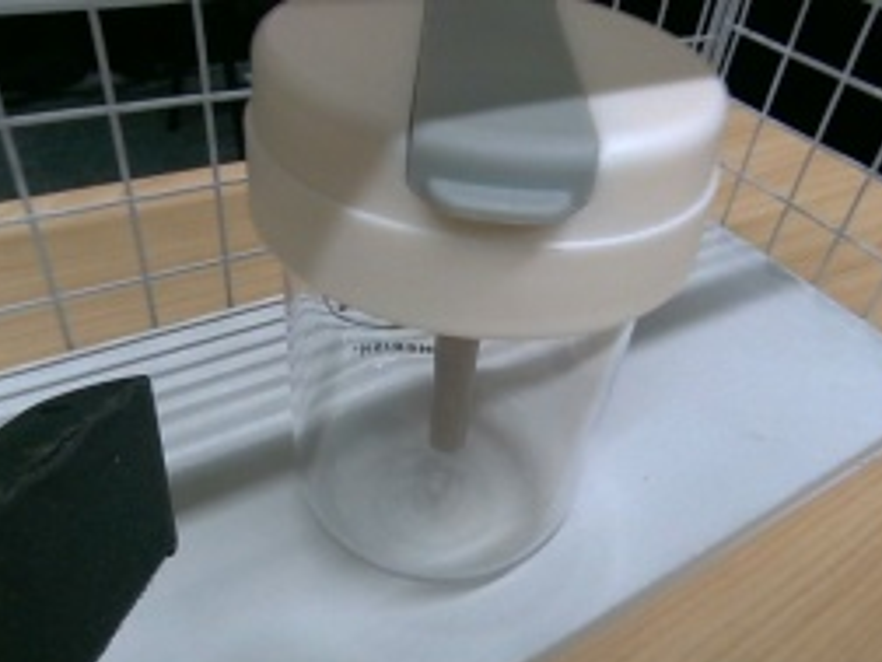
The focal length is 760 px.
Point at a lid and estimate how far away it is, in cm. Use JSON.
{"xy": [554, 267], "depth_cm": 11.0}
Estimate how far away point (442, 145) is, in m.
0.099
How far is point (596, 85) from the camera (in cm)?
11.5
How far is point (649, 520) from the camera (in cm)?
20.9
